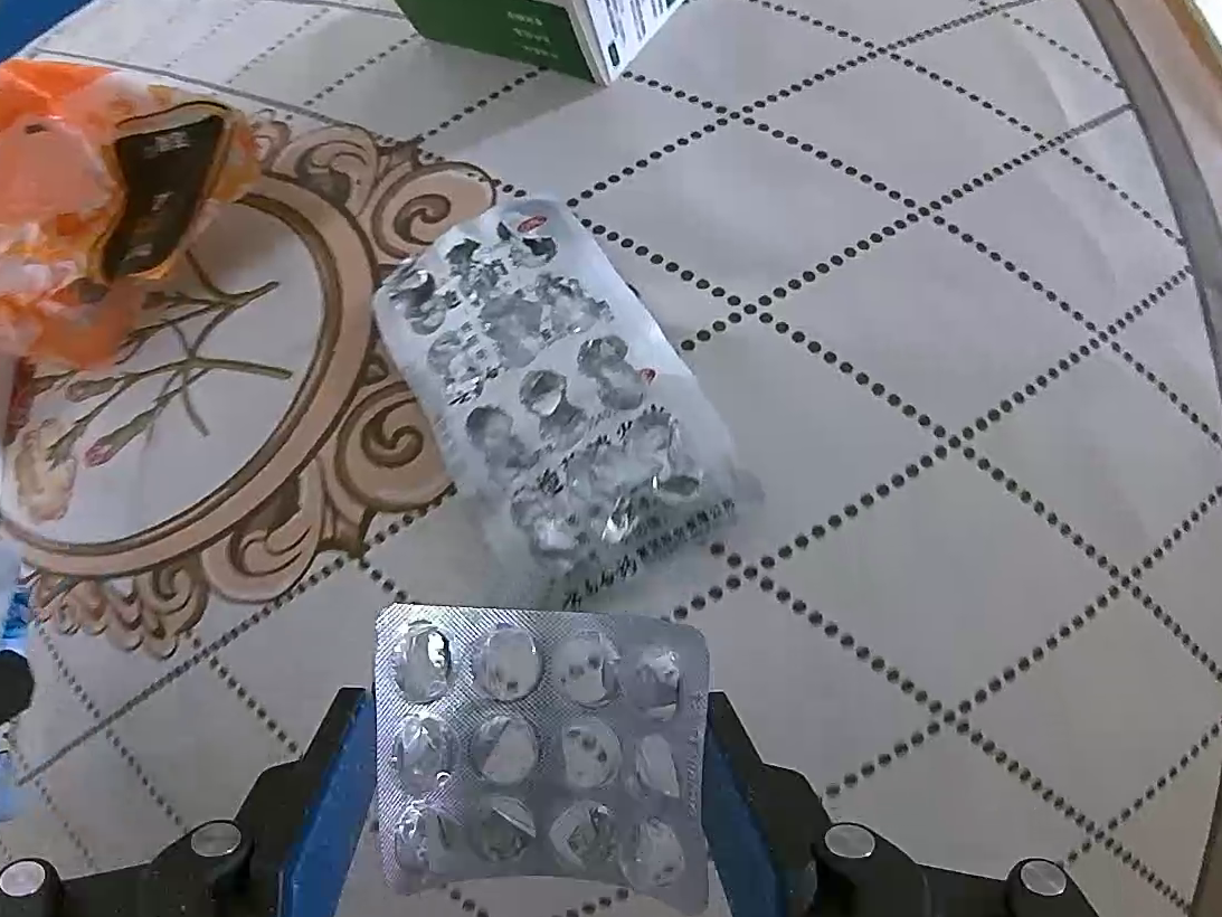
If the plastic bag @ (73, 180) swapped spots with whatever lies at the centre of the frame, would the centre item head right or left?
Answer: left
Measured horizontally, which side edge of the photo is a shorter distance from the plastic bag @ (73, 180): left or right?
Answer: left
